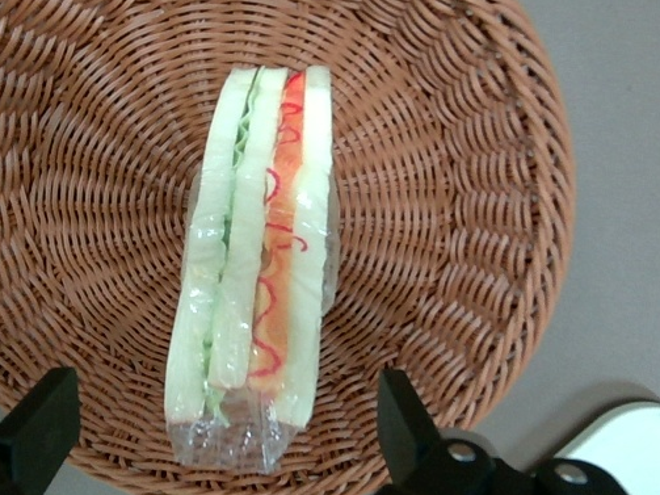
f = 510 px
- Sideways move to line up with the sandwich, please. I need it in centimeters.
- Probably 0.7 cm to the right.
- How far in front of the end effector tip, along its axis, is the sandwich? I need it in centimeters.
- 1.5 cm forward.
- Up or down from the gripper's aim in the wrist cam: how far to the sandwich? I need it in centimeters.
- A correction of 3.1 cm up.
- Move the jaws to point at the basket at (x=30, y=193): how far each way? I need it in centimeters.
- Move 11.5 cm to the left and 4.5 cm up to align with the basket.
